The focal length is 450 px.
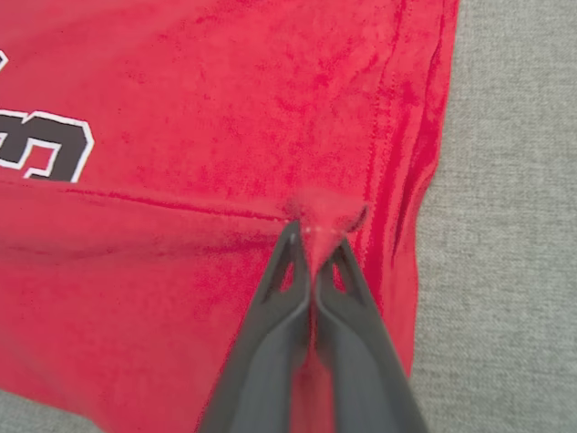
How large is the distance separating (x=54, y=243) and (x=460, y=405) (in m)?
0.158

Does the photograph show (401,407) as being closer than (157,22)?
Yes

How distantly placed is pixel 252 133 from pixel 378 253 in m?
0.074

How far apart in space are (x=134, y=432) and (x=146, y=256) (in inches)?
2.35

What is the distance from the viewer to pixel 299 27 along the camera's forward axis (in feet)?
0.651

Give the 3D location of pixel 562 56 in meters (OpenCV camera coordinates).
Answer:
(0.105, -0.061, 0.166)

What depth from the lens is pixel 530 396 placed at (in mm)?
130

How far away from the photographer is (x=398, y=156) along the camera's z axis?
158mm

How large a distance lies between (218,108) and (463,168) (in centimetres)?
10.4

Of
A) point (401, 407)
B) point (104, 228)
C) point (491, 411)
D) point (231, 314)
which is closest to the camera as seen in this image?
point (401, 407)

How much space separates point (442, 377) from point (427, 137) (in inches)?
3.22

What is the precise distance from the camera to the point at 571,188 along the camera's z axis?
0.480 ft

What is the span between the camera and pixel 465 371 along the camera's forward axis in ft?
0.447

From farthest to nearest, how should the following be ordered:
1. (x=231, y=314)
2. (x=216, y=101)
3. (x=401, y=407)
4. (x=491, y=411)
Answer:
(x=216, y=101), (x=231, y=314), (x=491, y=411), (x=401, y=407)

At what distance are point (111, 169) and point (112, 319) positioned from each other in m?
0.066

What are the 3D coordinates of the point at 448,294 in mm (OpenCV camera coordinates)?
(52, 25, 145)

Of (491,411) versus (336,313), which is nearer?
(336,313)

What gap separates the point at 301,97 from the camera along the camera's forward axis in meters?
0.184

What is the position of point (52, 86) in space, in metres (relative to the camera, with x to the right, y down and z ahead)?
(-0.120, -0.066, 0.224)

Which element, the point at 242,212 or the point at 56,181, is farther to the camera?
the point at 56,181

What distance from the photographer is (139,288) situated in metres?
0.167

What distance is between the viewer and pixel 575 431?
0.124m

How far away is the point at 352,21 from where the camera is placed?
191 millimetres
